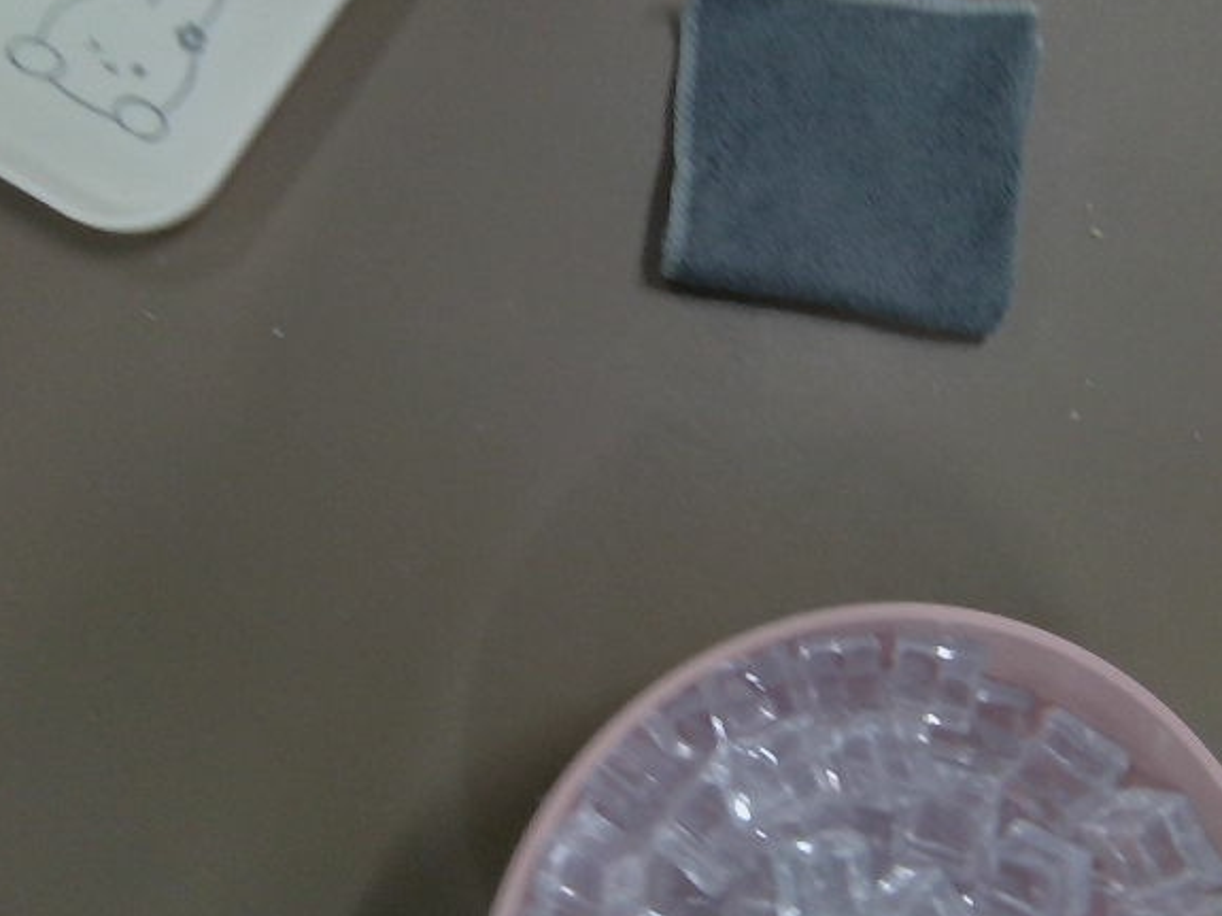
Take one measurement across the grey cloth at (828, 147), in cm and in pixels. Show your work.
Actual size ≈ 12.2 cm
Opposite edges: (677, 128), (1019, 172)
Apparent size = √((1019 − 677)² + (172 − 128)²) = 345 px
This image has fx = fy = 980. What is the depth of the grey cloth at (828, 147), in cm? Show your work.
Depth = focal length × actual size / apparent size = 980 × 12.2 / 345 = 34.7 cm
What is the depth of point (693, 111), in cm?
34.2
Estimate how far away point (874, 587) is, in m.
0.336
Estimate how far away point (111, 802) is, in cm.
30.9
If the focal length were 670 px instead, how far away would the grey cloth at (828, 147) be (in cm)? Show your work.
Depth = focal length × actual size / apparent size = 670 × 12.2 / 345 = 23.7 cm
